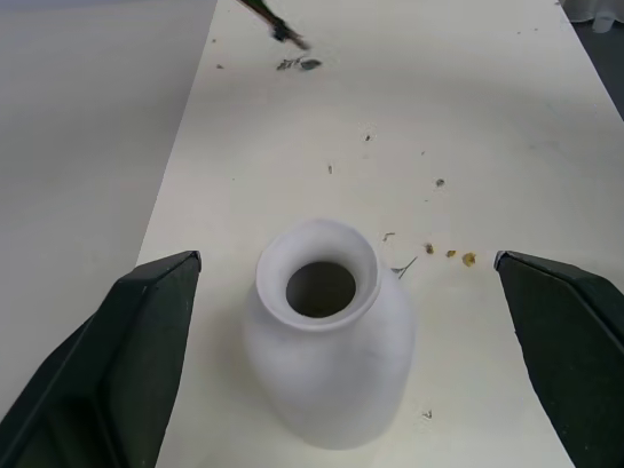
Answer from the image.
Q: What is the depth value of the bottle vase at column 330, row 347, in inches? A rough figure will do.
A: Measured from the camera, the bottle vase at column 330, row 347 is 7 in away.
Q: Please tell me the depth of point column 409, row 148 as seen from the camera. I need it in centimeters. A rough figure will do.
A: Point column 409, row 148 appears at a camera distance of 37 cm.
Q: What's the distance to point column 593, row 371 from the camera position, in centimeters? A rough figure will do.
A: The distance from the camera to point column 593, row 371 is 7 cm.
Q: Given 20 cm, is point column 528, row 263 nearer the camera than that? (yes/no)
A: yes
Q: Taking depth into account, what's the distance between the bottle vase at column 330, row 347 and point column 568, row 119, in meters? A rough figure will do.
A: distance from the bottle vase at column 330, row 347 to point column 568, row 119 is roughly 0.32 m
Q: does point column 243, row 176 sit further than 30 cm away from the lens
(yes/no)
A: yes
